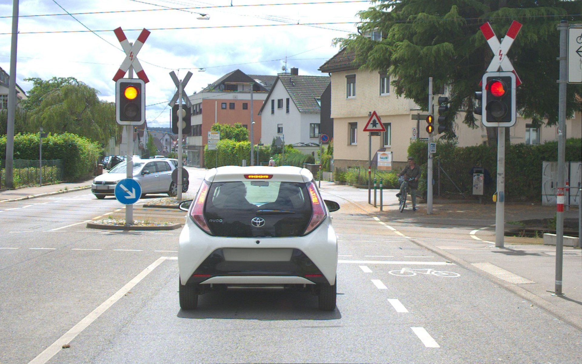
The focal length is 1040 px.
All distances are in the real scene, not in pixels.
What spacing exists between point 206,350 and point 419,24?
85.0 ft

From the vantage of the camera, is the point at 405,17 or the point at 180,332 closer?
the point at 180,332

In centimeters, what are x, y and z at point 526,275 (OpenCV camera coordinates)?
(330, 134, 1443)

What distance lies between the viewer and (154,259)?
16272 mm

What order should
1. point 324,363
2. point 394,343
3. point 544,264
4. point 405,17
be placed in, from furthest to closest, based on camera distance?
point 405,17 → point 544,264 → point 394,343 → point 324,363

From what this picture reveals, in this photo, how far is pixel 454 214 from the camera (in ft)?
101

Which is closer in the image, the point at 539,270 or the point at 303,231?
the point at 303,231

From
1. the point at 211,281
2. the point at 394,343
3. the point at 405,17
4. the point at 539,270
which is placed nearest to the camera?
the point at 394,343

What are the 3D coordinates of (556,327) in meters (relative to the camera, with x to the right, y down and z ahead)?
(2.57, 1.42, 9.95)

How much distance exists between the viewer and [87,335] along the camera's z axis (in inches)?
357

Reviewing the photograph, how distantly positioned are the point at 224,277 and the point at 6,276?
4661mm

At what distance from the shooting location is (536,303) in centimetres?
1149

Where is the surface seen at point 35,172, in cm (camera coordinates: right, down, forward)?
(-1231, -29, 5050)

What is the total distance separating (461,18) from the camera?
29976 mm

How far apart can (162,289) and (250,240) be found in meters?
2.48

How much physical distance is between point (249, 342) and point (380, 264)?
748 centimetres

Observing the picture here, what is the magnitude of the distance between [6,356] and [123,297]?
139 inches

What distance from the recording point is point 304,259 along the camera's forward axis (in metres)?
10.1

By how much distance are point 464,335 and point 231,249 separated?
7.86ft

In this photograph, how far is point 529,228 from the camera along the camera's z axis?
27550 mm

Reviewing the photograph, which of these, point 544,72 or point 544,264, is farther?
point 544,72

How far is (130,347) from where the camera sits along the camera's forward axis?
8539 mm

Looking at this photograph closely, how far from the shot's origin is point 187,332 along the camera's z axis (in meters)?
9.23
